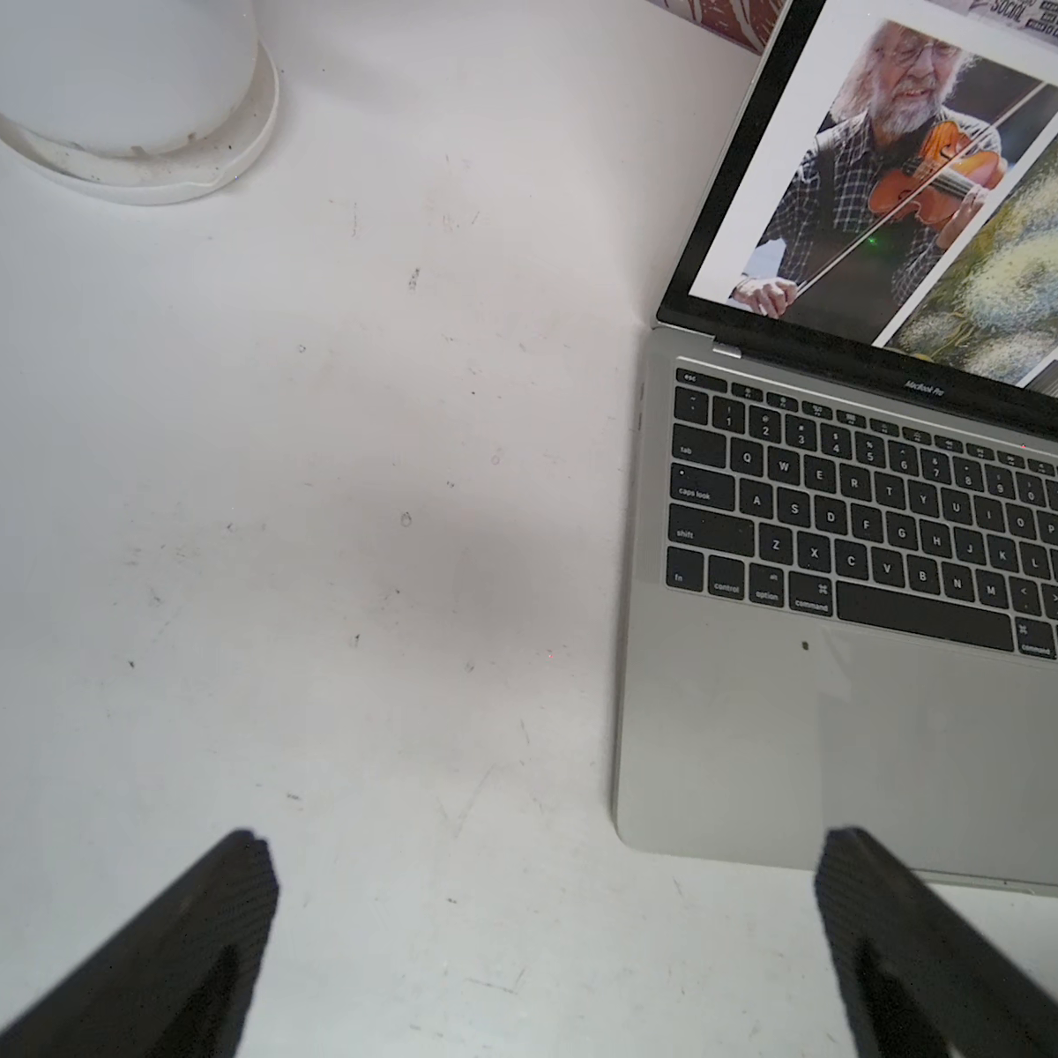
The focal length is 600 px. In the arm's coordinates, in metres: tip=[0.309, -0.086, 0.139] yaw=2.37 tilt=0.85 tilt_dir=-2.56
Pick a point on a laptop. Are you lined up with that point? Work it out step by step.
Laptop: at (1021, 236)
Spot straight below the gripper: (461, 794)
Gap right in the image ≈ 0.213 m
Gap up in the image ≈ 0.203 m
Image right, in the arm's axes = (cos(yaw), sin(yaw)) = (cos(2.37), sin(2.37)) = (-0.717, 0.697)
Image up, in the arm's axes = (-sin(yaw), cos(yaw)) = (-0.697, -0.717)
Move = gap right · image right + gap up · image up = 0.213 · (-0.717, 0.697) + 0.203 · (-0.697, -0.717) = (-0.294, 0.003) m
New position = tip + move = (0.309, -0.086) + (-0.294, 0.003) = (0.015, -0.083) m
Length of the move = √((-0.294)² + 0.003²) = 0.294 m
Lined up (within 0.02 m)? 0.294 ≥ 0.02, so no
